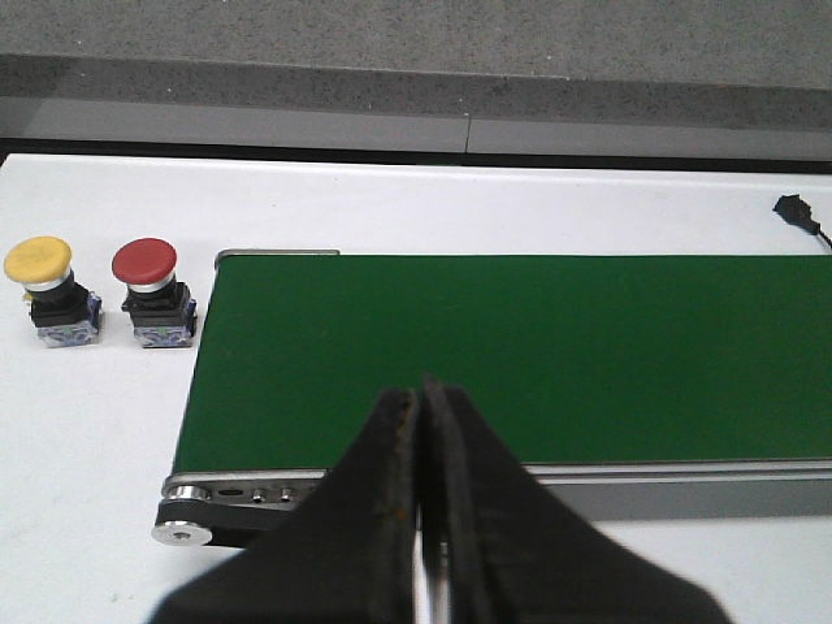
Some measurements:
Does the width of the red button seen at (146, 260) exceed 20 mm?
Yes.
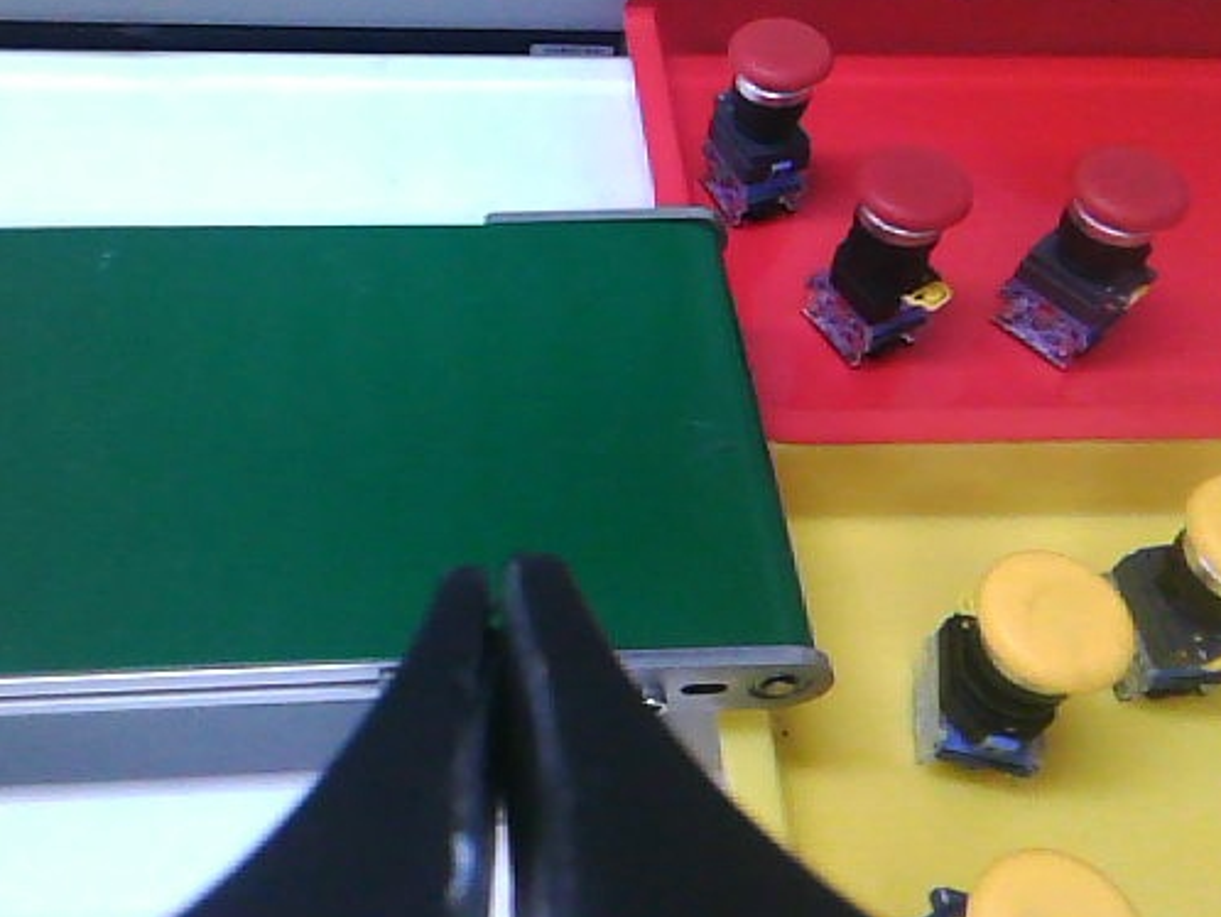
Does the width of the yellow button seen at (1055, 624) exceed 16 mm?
Yes.
